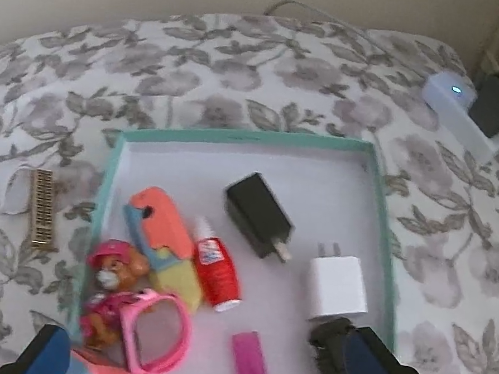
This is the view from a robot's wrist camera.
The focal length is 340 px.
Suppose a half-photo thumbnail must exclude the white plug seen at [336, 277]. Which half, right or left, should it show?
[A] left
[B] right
A

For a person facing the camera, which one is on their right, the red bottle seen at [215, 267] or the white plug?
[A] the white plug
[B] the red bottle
B

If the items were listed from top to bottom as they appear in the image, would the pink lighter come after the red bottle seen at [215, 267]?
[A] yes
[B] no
A

